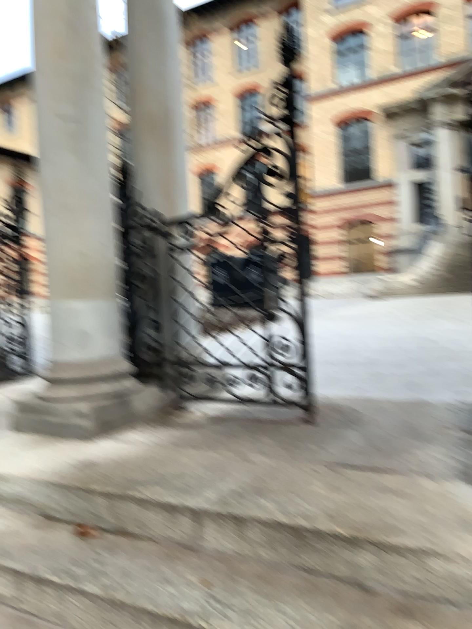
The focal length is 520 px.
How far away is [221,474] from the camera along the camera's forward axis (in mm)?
1880

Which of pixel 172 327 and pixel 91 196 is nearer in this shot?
pixel 91 196

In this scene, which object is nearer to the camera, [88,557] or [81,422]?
[88,557]

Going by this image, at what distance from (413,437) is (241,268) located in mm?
1191

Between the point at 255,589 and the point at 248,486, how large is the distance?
366mm

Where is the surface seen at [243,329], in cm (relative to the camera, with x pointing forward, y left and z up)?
(280, -5, -12)

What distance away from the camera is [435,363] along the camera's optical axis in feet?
13.1

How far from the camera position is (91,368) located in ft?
8.67

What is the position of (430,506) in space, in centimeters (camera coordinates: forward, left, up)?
(151, -56, -57)

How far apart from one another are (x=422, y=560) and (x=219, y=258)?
1.85 metres

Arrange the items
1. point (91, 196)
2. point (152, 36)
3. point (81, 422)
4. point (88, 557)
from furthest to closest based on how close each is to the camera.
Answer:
point (152, 36) → point (91, 196) → point (81, 422) → point (88, 557)

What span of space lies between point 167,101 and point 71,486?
7.92 feet

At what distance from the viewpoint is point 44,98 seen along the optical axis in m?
2.62

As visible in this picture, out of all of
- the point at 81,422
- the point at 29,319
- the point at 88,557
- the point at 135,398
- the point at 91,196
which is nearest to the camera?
the point at 88,557

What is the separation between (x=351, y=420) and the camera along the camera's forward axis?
8.30 feet

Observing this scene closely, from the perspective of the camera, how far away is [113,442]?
236 centimetres

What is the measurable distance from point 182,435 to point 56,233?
1.17 meters

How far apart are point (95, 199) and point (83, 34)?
0.83 m

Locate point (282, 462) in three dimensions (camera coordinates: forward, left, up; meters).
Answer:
(1.98, -0.18, -0.58)

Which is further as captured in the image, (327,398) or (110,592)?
(327,398)

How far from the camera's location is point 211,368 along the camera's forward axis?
3.11 m

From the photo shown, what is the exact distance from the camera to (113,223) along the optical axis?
2.82m

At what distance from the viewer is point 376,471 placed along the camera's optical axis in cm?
182
